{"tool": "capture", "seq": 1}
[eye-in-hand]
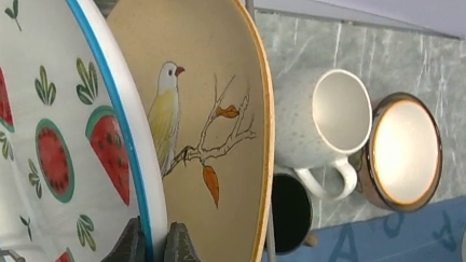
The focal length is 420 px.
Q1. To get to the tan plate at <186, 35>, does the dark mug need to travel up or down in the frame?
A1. up

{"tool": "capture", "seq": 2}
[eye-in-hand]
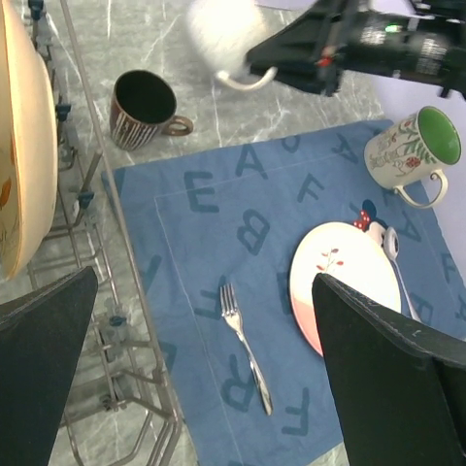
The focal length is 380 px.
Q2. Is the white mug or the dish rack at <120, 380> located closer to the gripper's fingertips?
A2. dish rack

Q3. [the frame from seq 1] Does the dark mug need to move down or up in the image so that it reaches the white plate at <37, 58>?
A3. up

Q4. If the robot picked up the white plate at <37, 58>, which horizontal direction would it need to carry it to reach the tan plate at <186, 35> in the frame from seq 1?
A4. right

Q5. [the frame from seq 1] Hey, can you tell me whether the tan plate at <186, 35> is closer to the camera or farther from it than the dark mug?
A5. closer

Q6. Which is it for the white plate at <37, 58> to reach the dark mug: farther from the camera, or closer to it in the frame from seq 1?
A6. farther

